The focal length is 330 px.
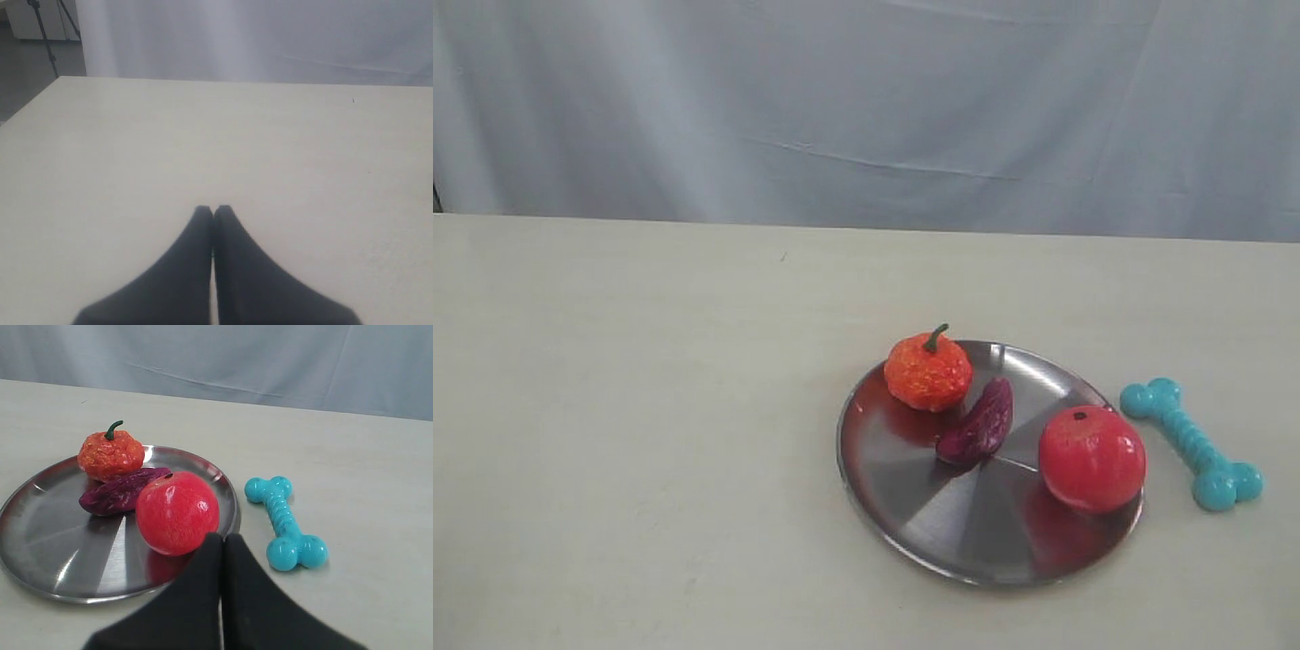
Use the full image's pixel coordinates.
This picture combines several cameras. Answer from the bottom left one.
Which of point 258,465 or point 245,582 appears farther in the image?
point 258,465

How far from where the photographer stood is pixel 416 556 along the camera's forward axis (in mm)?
353

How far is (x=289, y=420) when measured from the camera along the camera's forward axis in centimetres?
62.1

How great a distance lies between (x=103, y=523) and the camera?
383 millimetres

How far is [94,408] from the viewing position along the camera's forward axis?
0.657 metres

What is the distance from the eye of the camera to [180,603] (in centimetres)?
7.1

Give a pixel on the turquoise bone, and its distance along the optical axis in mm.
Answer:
(285,521), 351 mm

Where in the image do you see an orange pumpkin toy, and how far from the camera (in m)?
(110, 454), 0.416 m

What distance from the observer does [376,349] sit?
0.826 metres

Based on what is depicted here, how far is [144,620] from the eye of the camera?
6.2 centimetres

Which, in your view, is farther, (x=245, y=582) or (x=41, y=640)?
(x=41, y=640)

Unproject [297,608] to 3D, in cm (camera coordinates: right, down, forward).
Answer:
(1.8, 2.9, 7.3)

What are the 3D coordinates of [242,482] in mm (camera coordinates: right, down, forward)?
(37, 12, 456)

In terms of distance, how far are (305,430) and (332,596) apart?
33.7cm

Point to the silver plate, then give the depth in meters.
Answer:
[41, 548], 0.353 meters

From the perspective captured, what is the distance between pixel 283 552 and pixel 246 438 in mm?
279

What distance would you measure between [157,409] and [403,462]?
0.439 meters

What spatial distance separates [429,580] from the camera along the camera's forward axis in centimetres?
32.8

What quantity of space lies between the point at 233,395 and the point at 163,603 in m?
0.958

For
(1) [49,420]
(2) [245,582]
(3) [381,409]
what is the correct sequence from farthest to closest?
(3) [381,409] > (1) [49,420] > (2) [245,582]

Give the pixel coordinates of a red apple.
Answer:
(177, 513)
